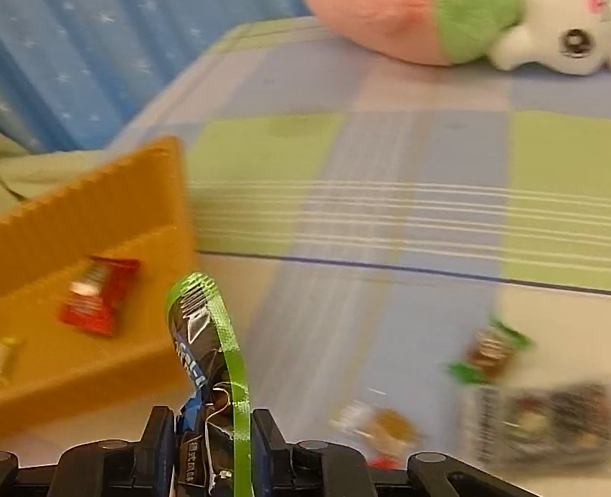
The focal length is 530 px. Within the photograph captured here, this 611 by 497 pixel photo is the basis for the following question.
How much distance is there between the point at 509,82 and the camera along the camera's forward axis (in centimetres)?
44.3

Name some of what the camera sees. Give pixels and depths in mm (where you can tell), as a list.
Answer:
- dark clear packet [547, 421]
- green-ended candy [490, 352]: 256 mm
- tray [69, 207]: 412 mm

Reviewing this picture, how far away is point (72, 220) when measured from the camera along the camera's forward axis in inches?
16.41

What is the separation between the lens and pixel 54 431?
31.1cm

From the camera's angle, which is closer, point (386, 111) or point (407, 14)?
point (407, 14)

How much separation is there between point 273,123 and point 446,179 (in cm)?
19.3

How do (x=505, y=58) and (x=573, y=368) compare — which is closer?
(x=573, y=368)

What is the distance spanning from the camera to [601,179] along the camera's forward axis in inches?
13.14

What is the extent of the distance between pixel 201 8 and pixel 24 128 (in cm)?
65.2

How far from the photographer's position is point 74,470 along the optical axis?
77mm

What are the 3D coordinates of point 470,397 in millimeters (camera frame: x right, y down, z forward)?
(80, 68, 239)

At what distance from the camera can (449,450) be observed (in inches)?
9.52

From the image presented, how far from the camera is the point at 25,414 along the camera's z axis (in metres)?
0.297

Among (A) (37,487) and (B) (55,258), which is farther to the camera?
(B) (55,258)

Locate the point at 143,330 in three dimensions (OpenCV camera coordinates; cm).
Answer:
(-11.1, 5.6, 35.6)

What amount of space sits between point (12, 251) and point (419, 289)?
13.28 inches

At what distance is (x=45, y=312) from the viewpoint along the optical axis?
0.401m

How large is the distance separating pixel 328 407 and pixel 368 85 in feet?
1.086
